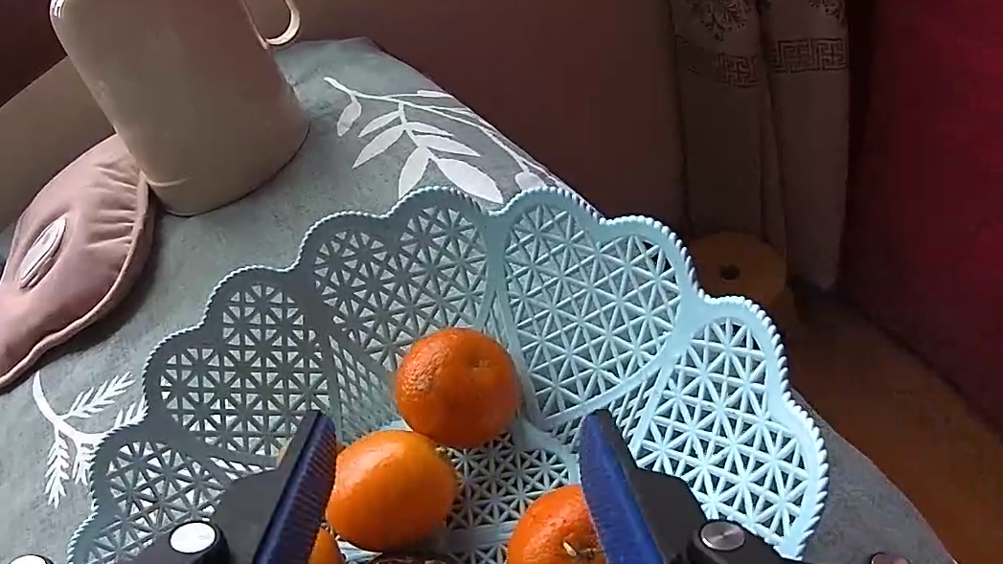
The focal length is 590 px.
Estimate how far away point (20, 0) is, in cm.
42.1
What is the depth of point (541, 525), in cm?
13.9
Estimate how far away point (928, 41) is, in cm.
55.3
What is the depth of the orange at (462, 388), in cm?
18.7
